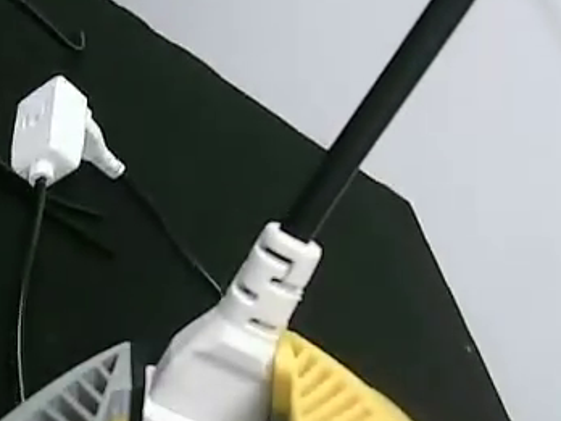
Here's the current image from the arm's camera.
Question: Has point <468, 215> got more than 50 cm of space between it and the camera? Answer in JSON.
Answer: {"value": true}

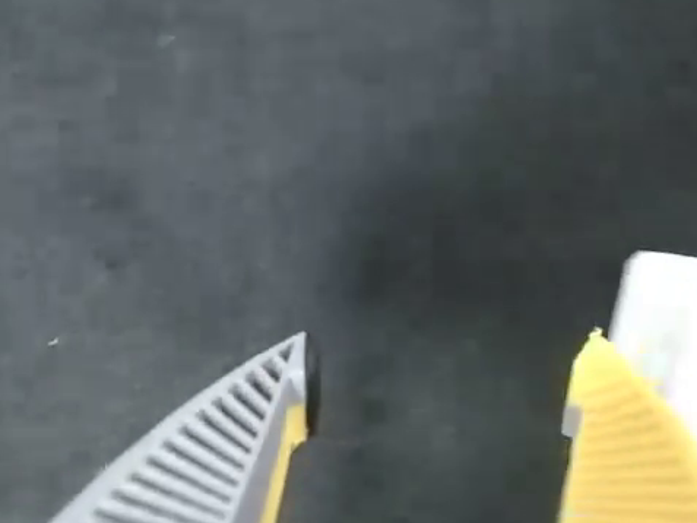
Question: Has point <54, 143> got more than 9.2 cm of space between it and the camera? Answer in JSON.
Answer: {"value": true}

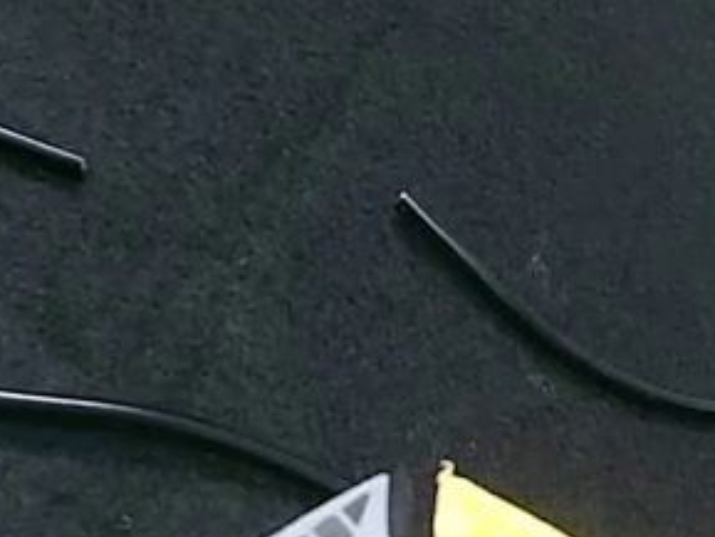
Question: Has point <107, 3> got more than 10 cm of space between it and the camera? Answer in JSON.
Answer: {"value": true}

